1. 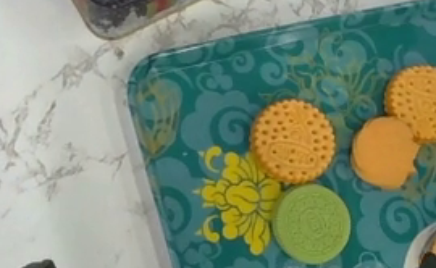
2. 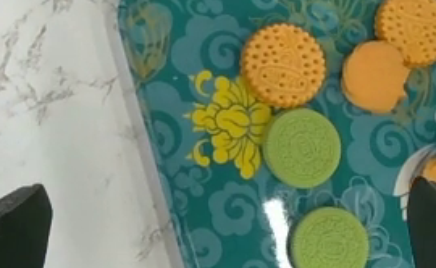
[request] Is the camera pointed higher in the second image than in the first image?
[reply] No
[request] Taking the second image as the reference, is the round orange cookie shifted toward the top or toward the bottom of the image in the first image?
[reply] Toward the bottom
